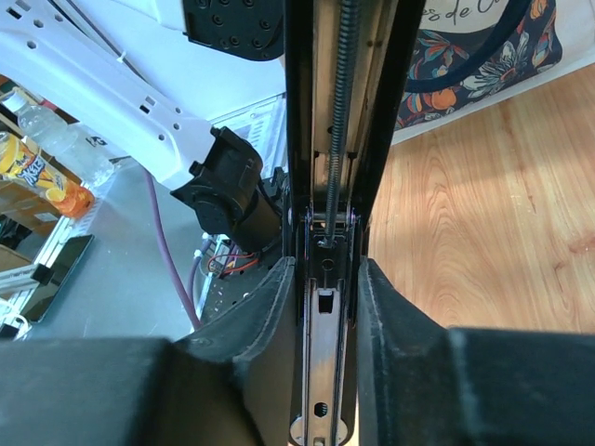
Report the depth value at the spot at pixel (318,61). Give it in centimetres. 9.1 cm.
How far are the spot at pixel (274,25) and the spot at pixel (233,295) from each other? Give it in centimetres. 32.9 cm.
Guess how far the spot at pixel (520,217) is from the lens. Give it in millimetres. 355 mm.
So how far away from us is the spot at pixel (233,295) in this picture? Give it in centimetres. 47.2 cm.
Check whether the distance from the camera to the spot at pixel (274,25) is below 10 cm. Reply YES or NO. NO.
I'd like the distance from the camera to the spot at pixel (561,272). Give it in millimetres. 309 mm.
